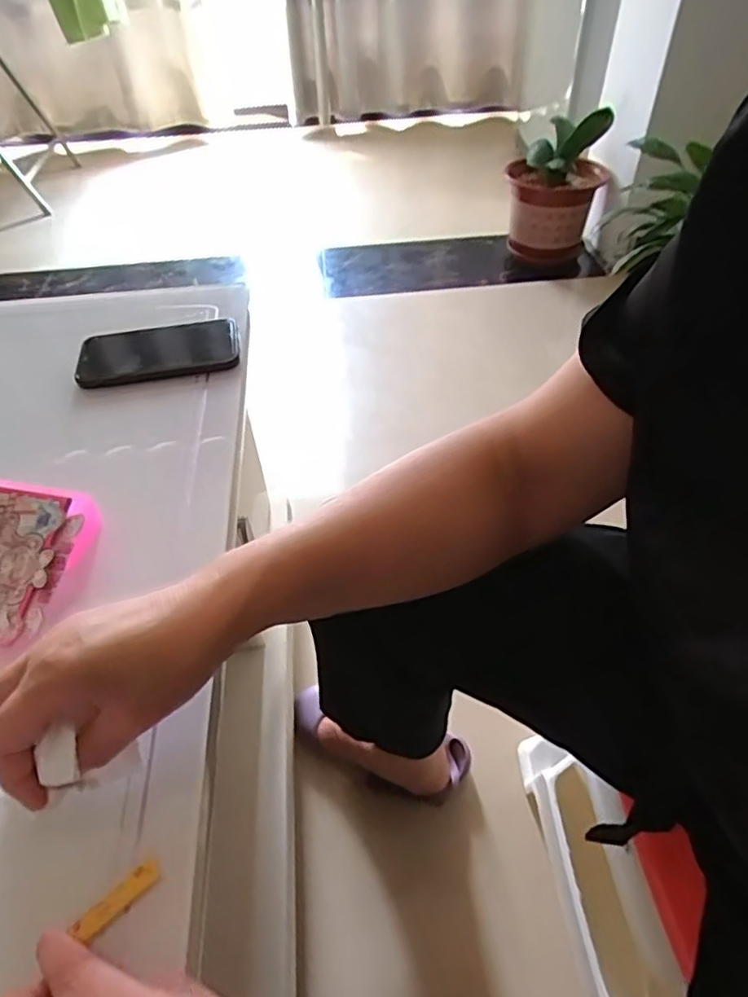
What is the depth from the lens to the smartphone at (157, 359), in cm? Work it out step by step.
Edges: (75, 367), (240, 345)
Actual span across the line of sight ~ 16.2 cm
Span in the image = sqrt((240 - 75)**2 + (367 - 345)**2) = 166 px
Focal length ~ 600 px
Depth = focal length * actual span / span in the image = 600 * 16.2 / 166 = 58.6 cm
